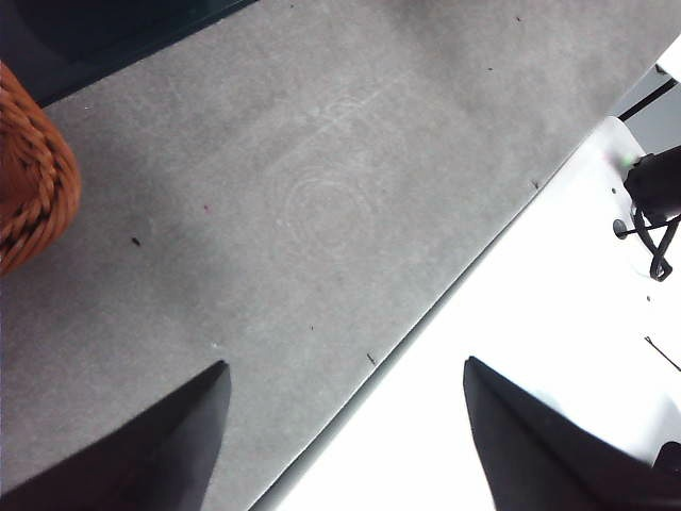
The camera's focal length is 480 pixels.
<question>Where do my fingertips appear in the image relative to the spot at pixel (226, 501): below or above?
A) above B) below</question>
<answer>A)</answer>
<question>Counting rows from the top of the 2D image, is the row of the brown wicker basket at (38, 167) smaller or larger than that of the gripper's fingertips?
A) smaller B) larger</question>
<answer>A)</answer>
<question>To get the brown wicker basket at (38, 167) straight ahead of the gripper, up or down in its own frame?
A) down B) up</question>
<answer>B)</answer>
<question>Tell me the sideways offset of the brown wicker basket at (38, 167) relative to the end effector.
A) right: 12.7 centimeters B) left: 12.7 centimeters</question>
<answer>B)</answer>
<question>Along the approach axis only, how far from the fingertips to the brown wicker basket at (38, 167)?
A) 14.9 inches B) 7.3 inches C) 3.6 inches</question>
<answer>C)</answer>
